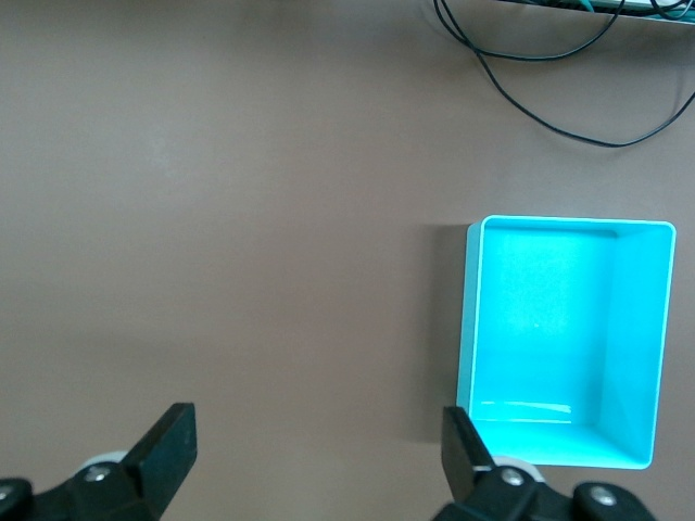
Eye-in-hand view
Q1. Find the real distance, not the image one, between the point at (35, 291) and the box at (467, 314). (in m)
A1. 0.639

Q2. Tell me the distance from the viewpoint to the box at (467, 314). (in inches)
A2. 22.9

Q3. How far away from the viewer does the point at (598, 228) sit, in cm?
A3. 59.1

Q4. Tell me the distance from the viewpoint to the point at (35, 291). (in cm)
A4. 62.8

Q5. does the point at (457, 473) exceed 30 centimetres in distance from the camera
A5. Nope.

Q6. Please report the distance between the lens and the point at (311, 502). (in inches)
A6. 25.6

